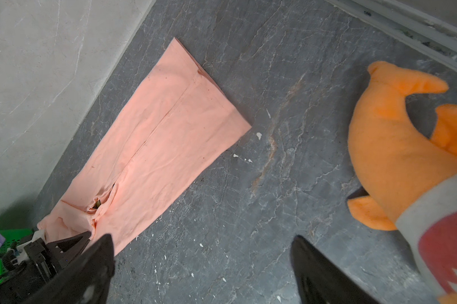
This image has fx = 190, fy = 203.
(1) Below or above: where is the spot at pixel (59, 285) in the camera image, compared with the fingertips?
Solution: below
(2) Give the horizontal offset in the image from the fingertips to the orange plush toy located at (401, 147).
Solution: right: 17.9 centimeters
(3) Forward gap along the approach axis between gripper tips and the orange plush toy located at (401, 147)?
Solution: 8.3 centimeters
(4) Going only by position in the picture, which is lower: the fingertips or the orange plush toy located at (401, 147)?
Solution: the fingertips
